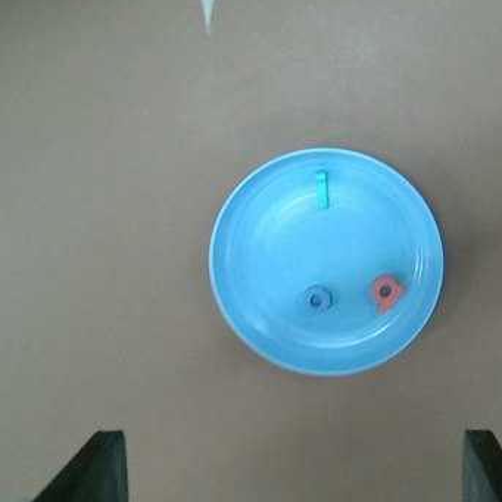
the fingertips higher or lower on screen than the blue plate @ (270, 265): Lower.
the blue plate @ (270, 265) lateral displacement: Left: 45 millimetres.
